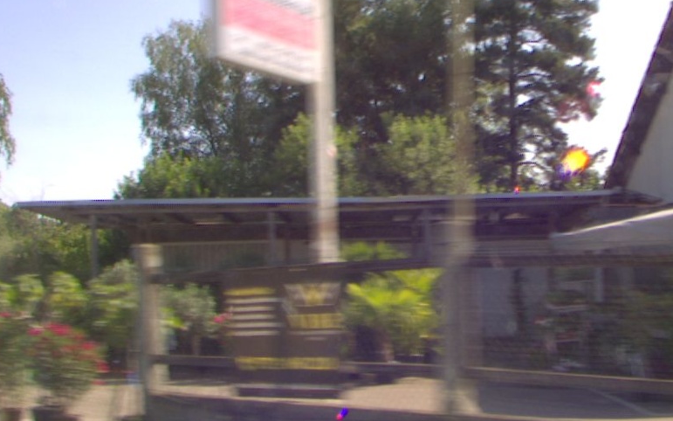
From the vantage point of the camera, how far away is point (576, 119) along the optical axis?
33.7m

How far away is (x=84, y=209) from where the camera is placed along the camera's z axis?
19497 millimetres

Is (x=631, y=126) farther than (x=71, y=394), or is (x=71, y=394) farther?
(x=631, y=126)

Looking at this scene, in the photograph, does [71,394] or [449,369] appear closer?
[449,369]

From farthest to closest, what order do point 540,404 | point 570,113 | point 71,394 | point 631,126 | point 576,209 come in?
point 570,113, point 631,126, point 576,209, point 540,404, point 71,394

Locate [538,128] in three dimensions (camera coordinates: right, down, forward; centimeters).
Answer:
(788, -304, 3301)

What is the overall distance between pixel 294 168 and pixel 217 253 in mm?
6889

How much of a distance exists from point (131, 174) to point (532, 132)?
1997cm

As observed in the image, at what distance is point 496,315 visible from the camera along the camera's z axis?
22.1m

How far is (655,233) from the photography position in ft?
38.4

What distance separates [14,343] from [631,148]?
20.4m

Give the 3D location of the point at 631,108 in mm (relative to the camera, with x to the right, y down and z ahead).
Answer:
(8585, -2839, 24494)

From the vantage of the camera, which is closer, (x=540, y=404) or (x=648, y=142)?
(x=540, y=404)

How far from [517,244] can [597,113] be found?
16.5 m

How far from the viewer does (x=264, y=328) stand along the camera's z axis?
22.9 ft

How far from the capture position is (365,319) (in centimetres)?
1475

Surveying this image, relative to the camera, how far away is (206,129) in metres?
49.9

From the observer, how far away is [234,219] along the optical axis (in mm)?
21411

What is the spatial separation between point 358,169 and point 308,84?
25985 mm

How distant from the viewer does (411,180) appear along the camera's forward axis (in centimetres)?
2815

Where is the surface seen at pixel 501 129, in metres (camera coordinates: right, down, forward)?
(6.75, -3.14, 34.79)

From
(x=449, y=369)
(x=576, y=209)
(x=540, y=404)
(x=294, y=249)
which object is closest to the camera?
(x=449, y=369)

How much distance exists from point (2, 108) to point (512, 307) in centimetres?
4137
